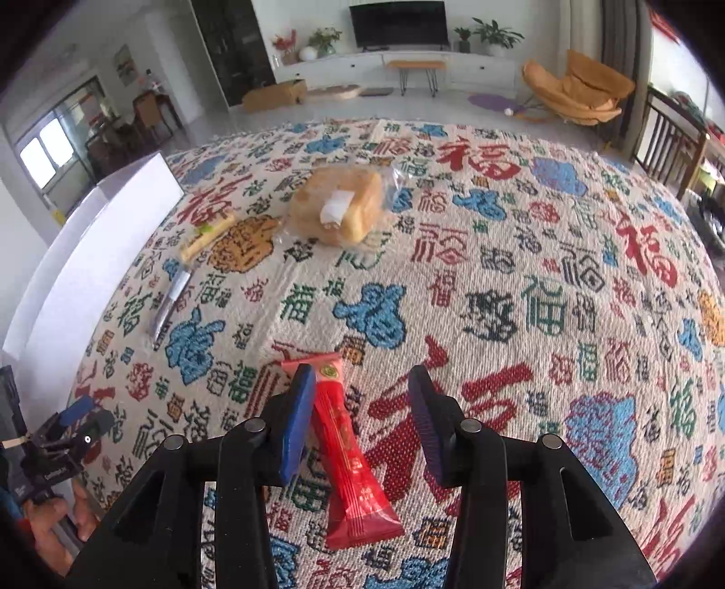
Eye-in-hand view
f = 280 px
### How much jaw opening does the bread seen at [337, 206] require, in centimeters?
8.5 cm or so.

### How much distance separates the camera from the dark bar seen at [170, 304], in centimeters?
About 24.8 cm.

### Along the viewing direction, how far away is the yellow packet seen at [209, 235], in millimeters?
That's 297 mm.

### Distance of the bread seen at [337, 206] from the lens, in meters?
The bread seen at [337, 206] sits about 0.221 m away.

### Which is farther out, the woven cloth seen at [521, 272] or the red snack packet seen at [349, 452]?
That would be the woven cloth.

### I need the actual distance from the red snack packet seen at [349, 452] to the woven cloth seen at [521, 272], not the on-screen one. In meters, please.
Best guess: 0.199 m.

